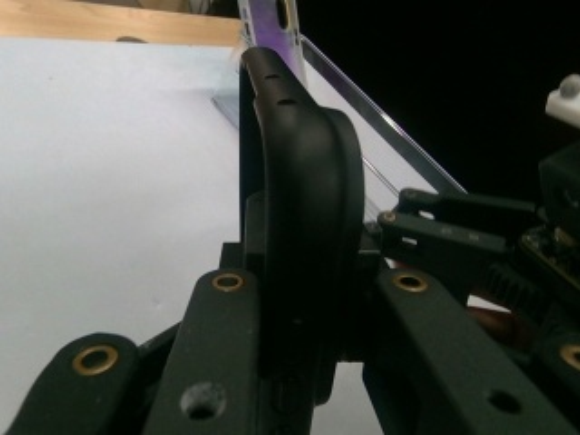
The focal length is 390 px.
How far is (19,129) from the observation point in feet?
0.80

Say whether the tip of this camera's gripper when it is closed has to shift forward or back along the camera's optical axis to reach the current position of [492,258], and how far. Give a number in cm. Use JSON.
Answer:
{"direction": "forward", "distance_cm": 3.1}

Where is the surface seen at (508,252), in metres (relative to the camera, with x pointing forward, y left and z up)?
(0.145, -0.076, -0.012)

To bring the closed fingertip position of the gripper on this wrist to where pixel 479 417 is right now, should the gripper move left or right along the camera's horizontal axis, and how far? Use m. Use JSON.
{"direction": "right", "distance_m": 0.023}

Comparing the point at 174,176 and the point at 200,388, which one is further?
the point at 174,176

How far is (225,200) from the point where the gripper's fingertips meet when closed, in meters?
0.20

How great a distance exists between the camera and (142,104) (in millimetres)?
322

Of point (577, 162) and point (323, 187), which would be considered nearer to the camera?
point (323, 187)

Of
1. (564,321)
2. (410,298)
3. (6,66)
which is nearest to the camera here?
(410,298)

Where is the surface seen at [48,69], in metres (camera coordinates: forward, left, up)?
(0.290, 0.189, 0.116)

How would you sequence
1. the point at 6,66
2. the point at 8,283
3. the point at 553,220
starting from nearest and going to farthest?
the point at 553,220
the point at 8,283
the point at 6,66

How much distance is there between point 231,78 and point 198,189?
6.68 inches

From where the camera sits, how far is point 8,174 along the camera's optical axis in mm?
219

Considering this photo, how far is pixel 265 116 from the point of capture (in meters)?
0.07

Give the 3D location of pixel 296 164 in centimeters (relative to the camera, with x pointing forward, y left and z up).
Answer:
(6.7, -0.1, 0.9)

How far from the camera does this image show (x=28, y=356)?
17.0cm

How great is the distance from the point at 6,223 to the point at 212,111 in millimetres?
215

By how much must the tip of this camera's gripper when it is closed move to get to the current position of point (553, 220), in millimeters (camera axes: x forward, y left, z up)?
(27, -88, 1)

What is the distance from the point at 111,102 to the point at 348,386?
27.6cm

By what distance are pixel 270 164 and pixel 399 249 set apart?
11.0 cm

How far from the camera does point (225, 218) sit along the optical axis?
29.1 centimetres

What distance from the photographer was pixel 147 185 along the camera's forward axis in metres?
0.27

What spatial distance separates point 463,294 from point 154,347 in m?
0.12

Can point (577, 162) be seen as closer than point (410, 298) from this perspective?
No

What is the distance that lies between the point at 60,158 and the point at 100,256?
0.260ft

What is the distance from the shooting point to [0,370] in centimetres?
16.1

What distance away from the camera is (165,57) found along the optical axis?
385 millimetres
